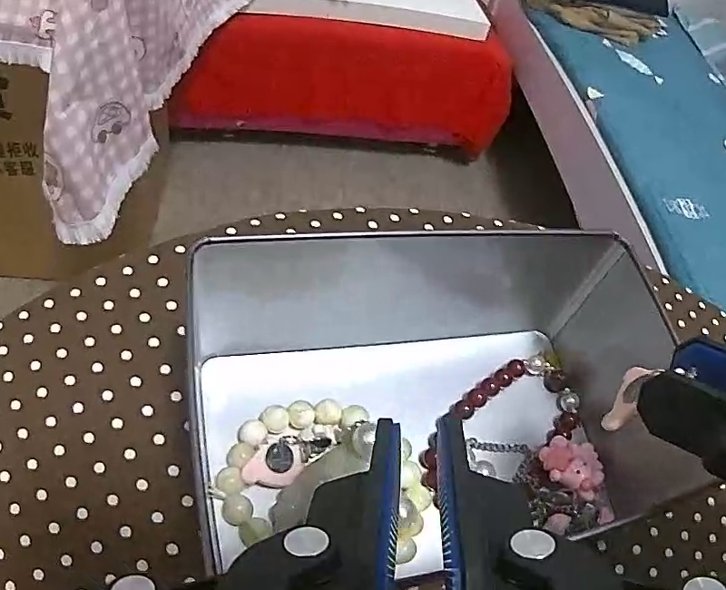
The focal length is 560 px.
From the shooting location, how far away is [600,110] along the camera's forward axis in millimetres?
934

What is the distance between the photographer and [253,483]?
172 mm

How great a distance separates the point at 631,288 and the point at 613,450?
0.197 ft

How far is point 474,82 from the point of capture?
1.180 m

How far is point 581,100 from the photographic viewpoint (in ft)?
3.180

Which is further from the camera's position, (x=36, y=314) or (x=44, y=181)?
(x=44, y=181)

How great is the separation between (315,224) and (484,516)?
180 mm

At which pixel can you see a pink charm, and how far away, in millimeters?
(570,467), 184 millimeters

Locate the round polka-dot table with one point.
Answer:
(12, 458)

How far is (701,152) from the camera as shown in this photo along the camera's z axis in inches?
36.48

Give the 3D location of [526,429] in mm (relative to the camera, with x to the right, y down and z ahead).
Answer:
(62, 52, 204)

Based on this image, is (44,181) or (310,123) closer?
(44,181)

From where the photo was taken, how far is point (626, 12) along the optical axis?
43.12 inches

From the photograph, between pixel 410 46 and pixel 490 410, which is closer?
pixel 490 410

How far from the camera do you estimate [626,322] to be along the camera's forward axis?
0.585 feet

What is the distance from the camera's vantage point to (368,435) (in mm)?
185

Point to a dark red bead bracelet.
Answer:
(493, 386)

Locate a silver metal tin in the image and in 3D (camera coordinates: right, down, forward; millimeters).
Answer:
[402,277], at (12, -6, 175)

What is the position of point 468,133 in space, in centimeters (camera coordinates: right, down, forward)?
(25.1, -39.1, 130.5)

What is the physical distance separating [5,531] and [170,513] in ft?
0.199

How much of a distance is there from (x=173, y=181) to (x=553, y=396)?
45.10 inches

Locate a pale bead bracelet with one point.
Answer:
(275, 458)
